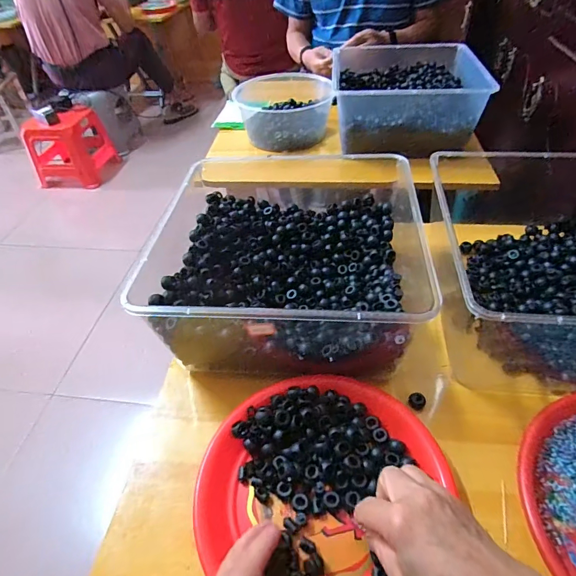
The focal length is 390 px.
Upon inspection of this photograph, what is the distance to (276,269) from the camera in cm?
54.8

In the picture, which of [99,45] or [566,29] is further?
[99,45]

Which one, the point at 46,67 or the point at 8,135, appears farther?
the point at 8,135

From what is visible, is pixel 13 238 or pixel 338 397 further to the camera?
pixel 13 238

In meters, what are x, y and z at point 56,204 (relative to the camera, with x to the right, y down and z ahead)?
(-1.101, -0.397, 1.869)

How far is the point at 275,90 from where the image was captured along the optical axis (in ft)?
3.103

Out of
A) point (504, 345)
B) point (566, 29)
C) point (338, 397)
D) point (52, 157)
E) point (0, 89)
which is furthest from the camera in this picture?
point (0, 89)

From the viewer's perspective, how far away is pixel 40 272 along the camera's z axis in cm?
170.7

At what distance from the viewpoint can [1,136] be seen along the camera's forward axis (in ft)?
7.567

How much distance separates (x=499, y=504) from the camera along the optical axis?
0.363m

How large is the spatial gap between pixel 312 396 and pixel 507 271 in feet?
1.100

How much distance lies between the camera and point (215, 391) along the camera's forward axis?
47.4 centimetres

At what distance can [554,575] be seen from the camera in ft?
1.007

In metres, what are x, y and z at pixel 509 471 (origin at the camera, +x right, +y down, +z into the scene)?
(0.214, 0.177, 0.379)

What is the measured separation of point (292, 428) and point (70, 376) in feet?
3.404

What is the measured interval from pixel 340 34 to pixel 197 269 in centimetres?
104.5

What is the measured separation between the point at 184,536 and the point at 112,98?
2.212 meters

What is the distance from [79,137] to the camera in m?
1.802

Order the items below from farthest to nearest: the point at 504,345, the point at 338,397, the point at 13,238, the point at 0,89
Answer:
the point at 0,89
the point at 13,238
the point at 504,345
the point at 338,397

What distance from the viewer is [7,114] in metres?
2.223

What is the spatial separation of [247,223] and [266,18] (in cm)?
151.0

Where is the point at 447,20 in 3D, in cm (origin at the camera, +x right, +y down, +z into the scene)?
(46.5, -78.0, 114.8)

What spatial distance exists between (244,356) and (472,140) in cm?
65.1
